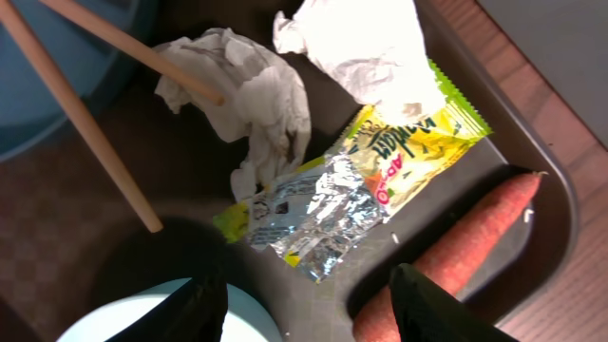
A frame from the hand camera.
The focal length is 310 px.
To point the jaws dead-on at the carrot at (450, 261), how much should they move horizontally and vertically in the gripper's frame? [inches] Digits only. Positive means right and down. 2.9, 1.4
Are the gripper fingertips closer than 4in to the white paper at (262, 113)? Yes.
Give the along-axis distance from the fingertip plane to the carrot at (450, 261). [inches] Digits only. 1.9
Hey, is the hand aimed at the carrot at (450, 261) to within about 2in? No.
